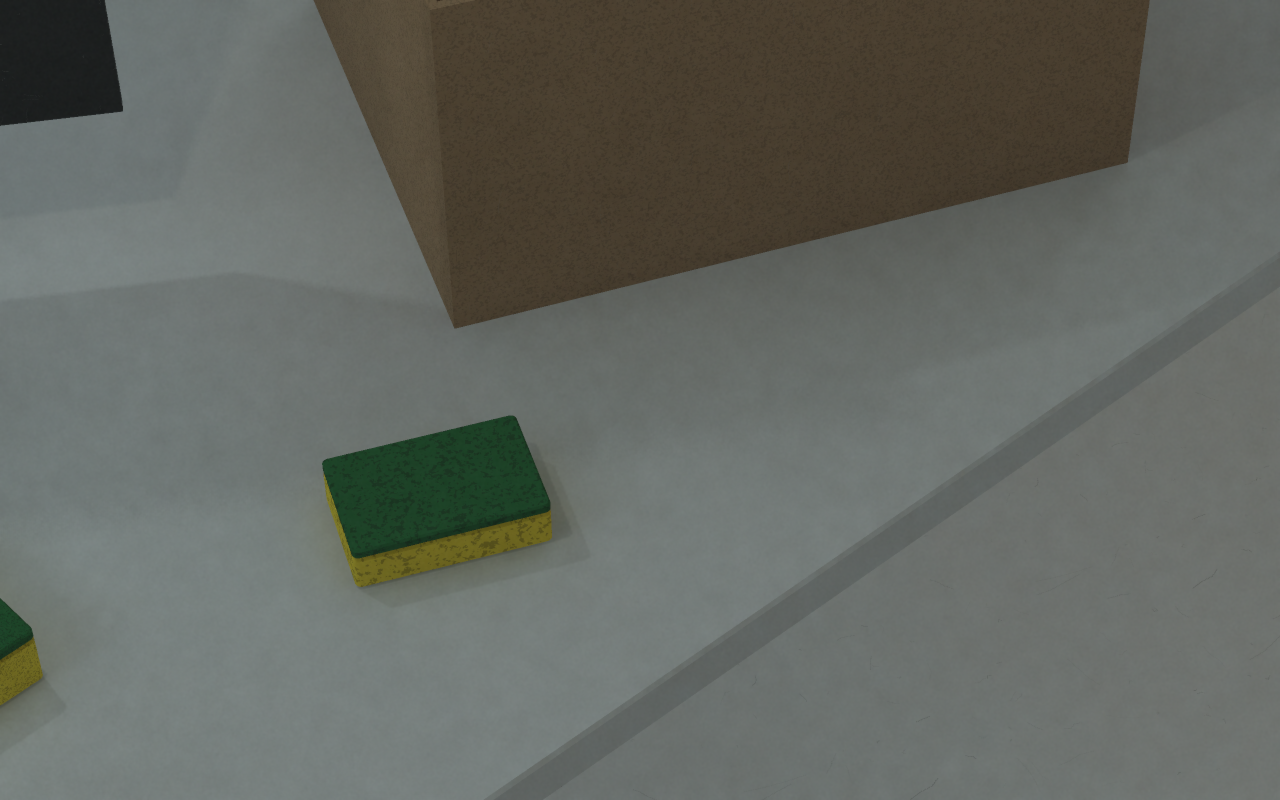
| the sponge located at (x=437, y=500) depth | 5 feet. |
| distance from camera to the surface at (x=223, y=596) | 5 feet. |
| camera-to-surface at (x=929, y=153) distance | 6 feet. |
